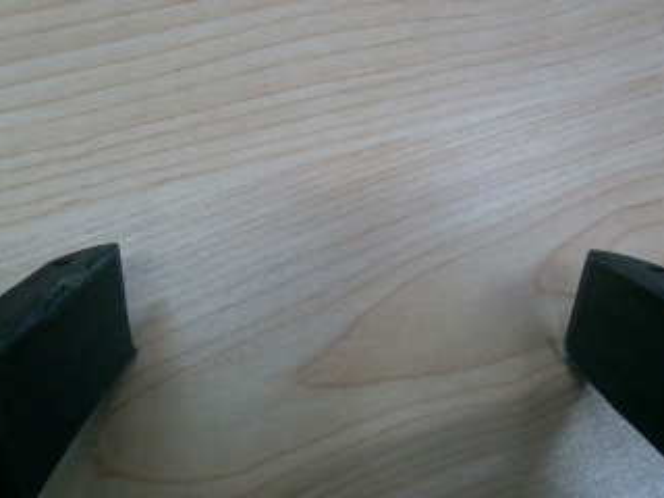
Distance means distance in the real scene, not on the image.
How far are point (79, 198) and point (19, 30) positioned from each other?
0.066 m

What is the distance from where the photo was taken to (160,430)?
8.8 centimetres

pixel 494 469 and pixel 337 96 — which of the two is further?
pixel 337 96

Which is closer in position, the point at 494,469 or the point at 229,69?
the point at 494,469

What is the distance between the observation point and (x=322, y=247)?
0.107 metres

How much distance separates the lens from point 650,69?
138mm

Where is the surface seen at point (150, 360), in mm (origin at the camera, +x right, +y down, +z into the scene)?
(-39, 24, 93)

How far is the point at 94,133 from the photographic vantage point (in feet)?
0.380

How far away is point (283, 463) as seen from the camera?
8.7cm

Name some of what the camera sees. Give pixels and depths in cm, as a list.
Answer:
- bare table (301, 156): 11.7 cm

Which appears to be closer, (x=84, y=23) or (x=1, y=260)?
(x=1, y=260)

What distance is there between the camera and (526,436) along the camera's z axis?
0.093 m

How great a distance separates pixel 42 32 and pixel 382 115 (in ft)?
0.344

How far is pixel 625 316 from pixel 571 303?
31 mm

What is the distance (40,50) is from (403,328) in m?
0.129

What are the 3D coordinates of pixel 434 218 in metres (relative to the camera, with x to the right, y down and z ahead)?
(0.025, -0.007, 0.112)

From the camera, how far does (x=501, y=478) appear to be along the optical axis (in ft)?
0.292

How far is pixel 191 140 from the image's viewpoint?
0.117 metres
